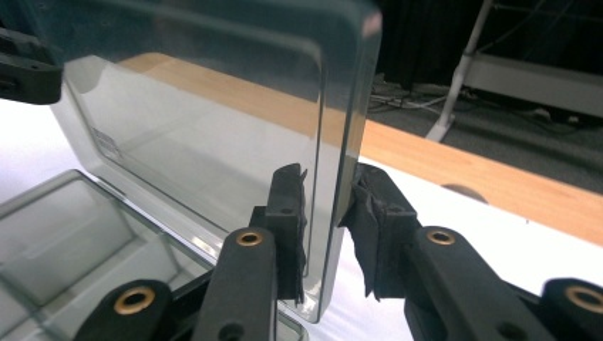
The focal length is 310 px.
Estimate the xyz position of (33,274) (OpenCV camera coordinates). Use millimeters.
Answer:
(-148, 57, 169)

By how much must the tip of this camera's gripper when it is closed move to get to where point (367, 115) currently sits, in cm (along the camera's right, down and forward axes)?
(35.4, -30.9, 155.1)

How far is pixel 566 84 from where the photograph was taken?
1.242 meters

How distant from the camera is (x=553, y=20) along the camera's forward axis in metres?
1.293

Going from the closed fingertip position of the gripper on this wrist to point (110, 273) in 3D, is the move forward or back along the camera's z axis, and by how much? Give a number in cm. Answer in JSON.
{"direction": "forward", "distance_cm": 4.2}

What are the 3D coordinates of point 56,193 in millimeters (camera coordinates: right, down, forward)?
(-166, 15, 208)

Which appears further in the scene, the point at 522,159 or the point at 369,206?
the point at 522,159

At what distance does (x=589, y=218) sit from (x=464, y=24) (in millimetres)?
1717

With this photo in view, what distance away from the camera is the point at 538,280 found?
0.669ft

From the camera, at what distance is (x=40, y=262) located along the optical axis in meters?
0.170

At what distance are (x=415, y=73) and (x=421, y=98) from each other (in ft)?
0.630

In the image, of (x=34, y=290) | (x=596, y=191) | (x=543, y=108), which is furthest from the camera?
(x=543, y=108)

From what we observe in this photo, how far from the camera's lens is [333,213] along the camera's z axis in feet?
0.314

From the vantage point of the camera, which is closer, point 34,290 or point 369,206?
point 369,206

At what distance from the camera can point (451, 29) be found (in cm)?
167.6

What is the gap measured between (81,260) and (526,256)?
0.980 feet

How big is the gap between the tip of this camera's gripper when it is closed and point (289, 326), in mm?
65

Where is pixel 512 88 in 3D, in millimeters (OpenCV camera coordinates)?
(935, -365, 1348)

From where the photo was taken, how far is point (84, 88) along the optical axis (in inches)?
7.64

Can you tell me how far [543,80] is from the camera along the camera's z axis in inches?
50.08

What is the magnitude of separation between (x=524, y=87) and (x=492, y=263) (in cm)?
145.0

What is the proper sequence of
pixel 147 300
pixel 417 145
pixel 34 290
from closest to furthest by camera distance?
1. pixel 147 300
2. pixel 34 290
3. pixel 417 145

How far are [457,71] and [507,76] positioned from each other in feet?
0.668

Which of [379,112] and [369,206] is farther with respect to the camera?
[379,112]

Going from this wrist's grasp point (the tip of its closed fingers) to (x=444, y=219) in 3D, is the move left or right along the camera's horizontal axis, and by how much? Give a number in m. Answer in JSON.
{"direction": "right", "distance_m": 0.104}

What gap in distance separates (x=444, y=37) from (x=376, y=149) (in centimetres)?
171.4

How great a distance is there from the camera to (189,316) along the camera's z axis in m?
0.063
